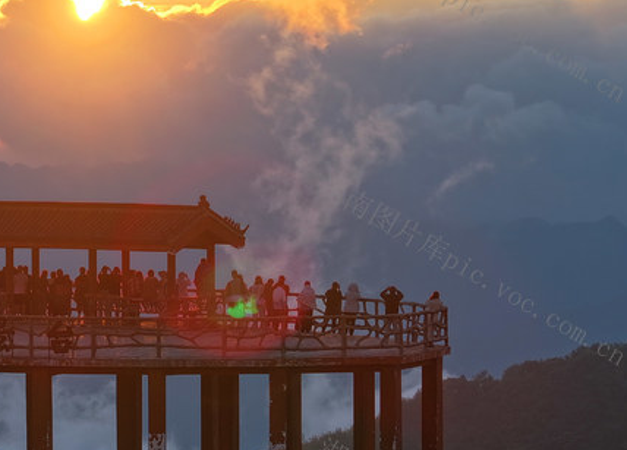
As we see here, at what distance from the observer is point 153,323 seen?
50.9 m

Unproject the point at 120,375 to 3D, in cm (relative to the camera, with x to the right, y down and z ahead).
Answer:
(-607, 478, 5217)

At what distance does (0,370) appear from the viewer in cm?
4481

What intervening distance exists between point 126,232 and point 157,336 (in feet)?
21.6

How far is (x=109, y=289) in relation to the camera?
165 ft

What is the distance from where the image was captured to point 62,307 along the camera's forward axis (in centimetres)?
4737

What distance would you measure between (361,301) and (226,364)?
567cm

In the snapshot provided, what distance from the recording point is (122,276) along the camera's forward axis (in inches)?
2024

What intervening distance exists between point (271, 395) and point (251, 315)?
10.3 ft

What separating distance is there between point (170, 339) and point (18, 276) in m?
4.99

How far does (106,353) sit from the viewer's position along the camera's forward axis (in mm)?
46163

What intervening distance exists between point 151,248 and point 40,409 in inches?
233

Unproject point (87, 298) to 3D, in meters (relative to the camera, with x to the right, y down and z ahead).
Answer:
(-6.37, 2.08, 46.46)

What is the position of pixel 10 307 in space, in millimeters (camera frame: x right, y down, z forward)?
(-8829, 2424, 47966)

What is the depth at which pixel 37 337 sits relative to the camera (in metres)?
49.0

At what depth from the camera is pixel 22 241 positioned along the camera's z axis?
51206mm

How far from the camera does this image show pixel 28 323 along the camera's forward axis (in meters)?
46.1

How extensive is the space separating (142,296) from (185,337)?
2875 millimetres
